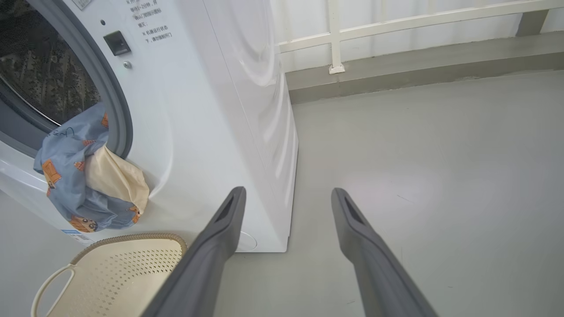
In camera coordinates, the white railing located at (335, 39) has a depth of 0.857 m.
Pixel (127, 165) sits 0.333 m from the camera.
The estimated depth of pixel (217, 91) from the camera is 0.229 m.
The straight-line distance between the white railing located at (335, 39) and pixel (78, 97) is 0.858 m.
From the viewpoint of this photo, pixel (430, 81) is 0.850 m away.
Pixel (78, 207) has a depth from the camera of 0.328 m.
The camera is separated from pixel (289, 29) by 0.888 m.
Pixel (89, 133) lies at roughly 0.359 m from the camera.
